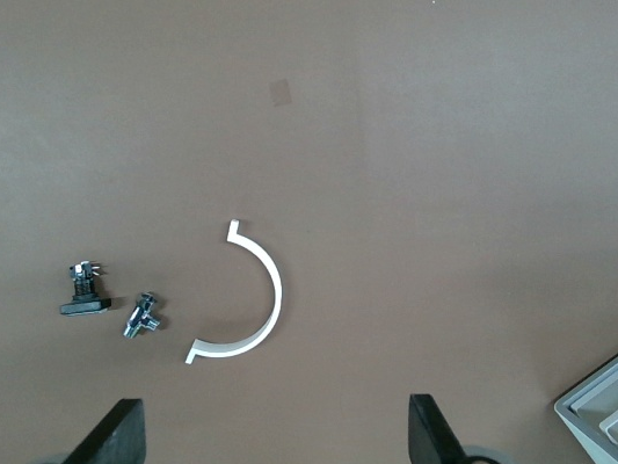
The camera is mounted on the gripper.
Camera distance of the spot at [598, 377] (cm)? 60.5 cm.
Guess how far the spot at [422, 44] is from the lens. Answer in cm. 54.9 cm.
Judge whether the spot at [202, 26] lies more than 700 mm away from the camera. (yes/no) No.
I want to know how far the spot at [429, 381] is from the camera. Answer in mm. 614 mm.
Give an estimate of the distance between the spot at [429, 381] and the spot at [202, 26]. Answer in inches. 21.4 in.
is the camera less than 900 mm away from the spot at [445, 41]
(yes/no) Yes.
